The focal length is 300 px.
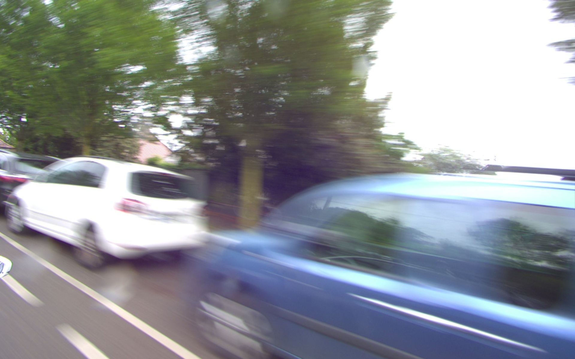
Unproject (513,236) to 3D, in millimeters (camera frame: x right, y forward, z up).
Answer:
(1237, 1626, -260)

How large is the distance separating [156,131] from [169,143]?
94 centimetres

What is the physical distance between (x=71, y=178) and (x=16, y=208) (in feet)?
5.16

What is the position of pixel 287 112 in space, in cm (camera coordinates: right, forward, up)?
(-3, 584, 142)

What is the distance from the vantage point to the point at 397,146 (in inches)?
340

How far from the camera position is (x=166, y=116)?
11.5 meters

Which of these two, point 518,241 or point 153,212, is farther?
point 153,212

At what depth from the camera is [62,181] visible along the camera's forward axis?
4952 mm

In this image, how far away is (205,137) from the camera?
9.75 metres

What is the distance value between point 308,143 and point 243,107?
13.3 ft

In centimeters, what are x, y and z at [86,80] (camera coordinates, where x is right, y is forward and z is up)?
(-595, 868, 301)

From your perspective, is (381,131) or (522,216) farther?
(381,131)

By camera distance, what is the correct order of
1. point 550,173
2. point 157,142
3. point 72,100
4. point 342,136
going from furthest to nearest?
point 157,142 → point 72,100 → point 342,136 → point 550,173

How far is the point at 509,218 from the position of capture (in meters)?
1.70

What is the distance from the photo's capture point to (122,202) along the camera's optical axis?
4.14 m

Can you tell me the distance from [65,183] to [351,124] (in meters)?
6.24

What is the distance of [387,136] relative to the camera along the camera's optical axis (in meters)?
9.36

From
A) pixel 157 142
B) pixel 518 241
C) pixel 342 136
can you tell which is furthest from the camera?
pixel 157 142

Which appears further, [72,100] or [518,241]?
[72,100]

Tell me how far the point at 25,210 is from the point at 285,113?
16.6 feet

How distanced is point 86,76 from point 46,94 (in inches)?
137

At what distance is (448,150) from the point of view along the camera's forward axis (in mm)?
29486

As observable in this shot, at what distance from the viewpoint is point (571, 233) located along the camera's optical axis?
154 centimetres
